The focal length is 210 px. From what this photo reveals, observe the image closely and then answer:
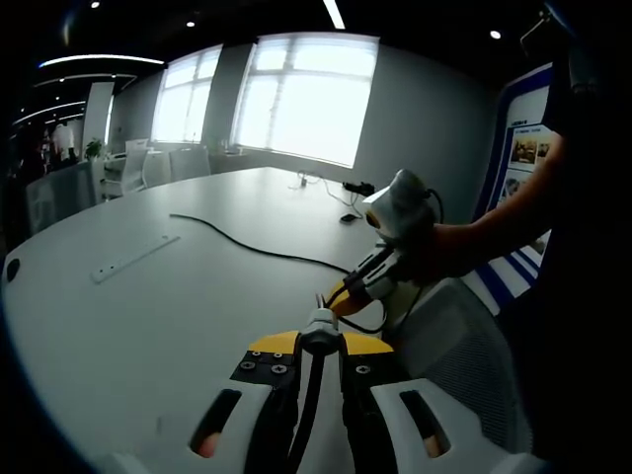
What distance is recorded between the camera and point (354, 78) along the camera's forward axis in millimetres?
1867

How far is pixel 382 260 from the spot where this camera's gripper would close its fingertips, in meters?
0.177

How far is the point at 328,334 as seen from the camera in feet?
0.355

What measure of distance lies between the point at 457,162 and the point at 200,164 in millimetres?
2596

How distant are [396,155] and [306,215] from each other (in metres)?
1.607

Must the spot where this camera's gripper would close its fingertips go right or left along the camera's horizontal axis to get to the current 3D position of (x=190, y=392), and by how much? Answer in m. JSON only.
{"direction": "left", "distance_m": 0.173}

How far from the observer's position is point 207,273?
412 mm

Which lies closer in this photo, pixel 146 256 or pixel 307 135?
pixel 146 256

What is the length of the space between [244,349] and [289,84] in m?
2.855

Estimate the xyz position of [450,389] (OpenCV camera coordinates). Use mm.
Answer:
(181, 207, 189)

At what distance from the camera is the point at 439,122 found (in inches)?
66.18

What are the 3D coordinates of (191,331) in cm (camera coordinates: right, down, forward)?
(-20.9, 14.9, 26.9)

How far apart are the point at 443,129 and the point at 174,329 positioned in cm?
247.6

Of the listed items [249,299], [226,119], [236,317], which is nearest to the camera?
[236,317]

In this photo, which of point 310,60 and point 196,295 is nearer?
point 196,295

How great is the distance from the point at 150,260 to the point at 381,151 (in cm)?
220.1

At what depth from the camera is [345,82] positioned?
1920 millimetres

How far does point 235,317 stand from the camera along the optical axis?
32.7 centimetres

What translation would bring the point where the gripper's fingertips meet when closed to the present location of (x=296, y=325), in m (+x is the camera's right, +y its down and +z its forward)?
(-0.044, 0.094, 0.231)

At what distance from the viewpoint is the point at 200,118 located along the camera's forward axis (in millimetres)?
2706

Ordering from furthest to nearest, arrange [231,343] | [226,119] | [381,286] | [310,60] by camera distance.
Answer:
[226,119] → [310,60] → [231,343] → [381,286]

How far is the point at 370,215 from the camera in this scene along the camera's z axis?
0.806ft

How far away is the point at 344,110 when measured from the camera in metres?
2.062

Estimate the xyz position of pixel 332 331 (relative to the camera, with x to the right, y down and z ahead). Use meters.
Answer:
(0.007, 0.053, 0.112)

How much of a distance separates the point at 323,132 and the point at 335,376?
2469mm

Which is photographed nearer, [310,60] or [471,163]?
[471,163]

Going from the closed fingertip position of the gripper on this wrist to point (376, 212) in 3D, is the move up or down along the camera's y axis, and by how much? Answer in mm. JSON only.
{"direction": "up", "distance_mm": 89}
